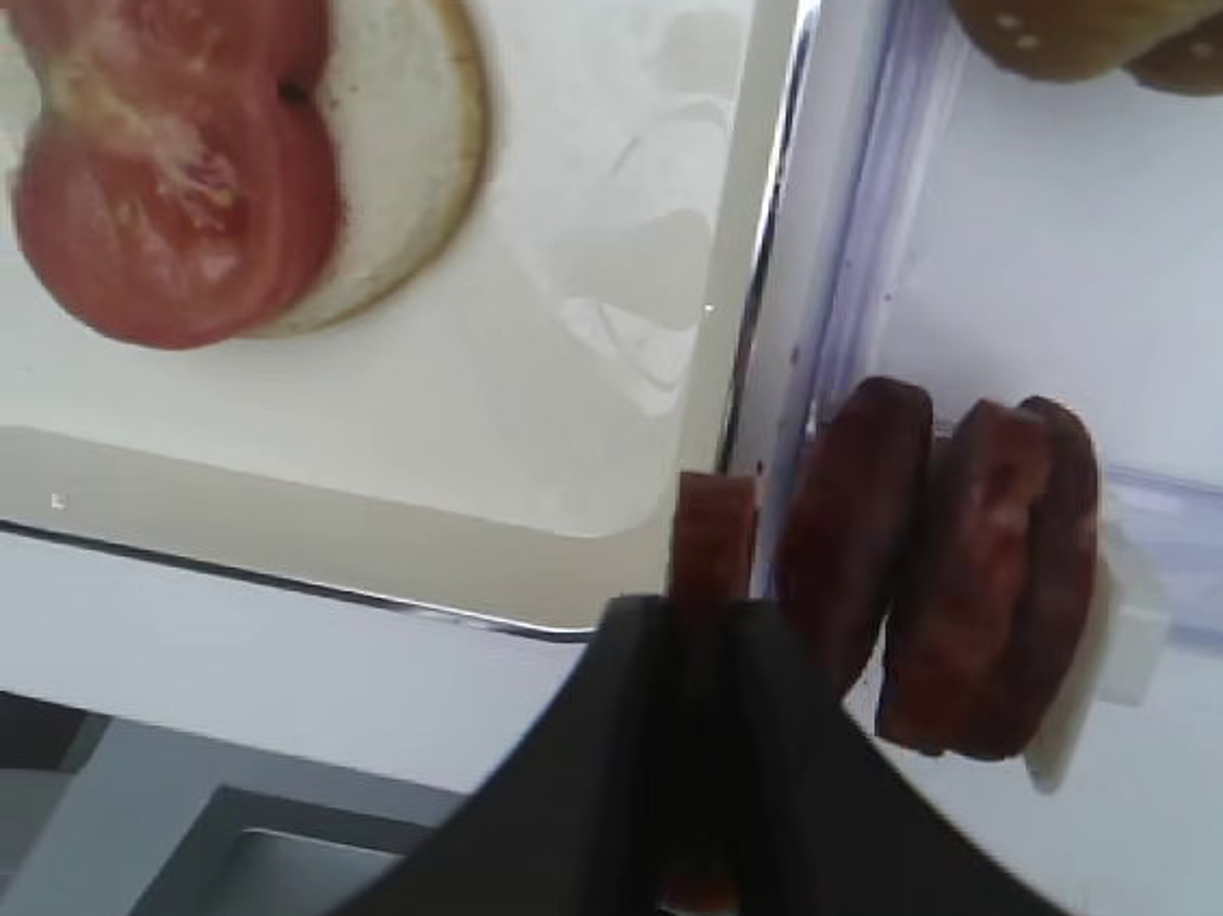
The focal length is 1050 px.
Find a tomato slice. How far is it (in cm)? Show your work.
Pixel: (176, 195)
Endpoints: (36, 130), (317, 113)
Size in pixels = sqrt((317 - 36)**2 + (130 - 113)**2) = 282 px
True size ~ 4.9 cm
Depth = focal length * true size / size in pixels = 1050 * 4.9 / 282 = 18.2 cm
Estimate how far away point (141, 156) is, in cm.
18.1
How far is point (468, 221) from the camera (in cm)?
20.2
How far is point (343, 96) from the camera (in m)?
0.18
